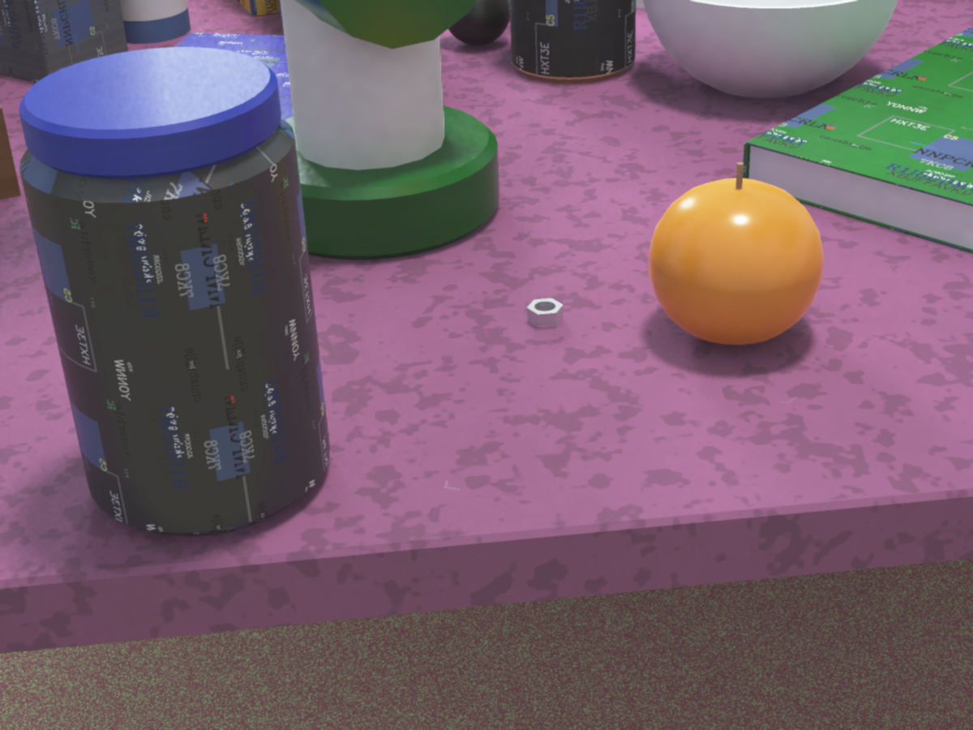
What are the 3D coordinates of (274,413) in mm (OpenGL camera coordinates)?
(-68, -15, -464)

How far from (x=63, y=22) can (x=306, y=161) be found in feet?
0.955

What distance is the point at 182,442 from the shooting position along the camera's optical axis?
1.489 feet

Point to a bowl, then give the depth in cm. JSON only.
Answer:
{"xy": [768, 40], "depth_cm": 75.7}

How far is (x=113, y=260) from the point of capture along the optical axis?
1.387 feet

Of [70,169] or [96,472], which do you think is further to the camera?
[96,472]

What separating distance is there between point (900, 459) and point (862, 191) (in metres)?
0.200

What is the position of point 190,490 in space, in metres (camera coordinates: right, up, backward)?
(-0.094, -0.040, -0.463)

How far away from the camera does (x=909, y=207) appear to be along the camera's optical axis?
0.650 m

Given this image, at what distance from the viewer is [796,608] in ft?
5.349

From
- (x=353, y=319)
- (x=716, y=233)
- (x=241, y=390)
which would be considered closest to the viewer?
(x=241, y=390)

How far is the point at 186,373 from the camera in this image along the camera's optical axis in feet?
1.450

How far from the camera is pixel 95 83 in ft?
1.452

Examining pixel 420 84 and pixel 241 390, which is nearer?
pixel 241 390

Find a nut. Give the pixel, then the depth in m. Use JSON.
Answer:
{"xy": [545, 313], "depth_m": 0.589}

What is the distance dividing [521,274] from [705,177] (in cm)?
13.6

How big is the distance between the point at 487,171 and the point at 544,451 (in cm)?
19.5

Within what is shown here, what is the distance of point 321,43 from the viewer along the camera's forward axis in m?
0.629

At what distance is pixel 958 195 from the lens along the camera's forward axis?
0.634 meters
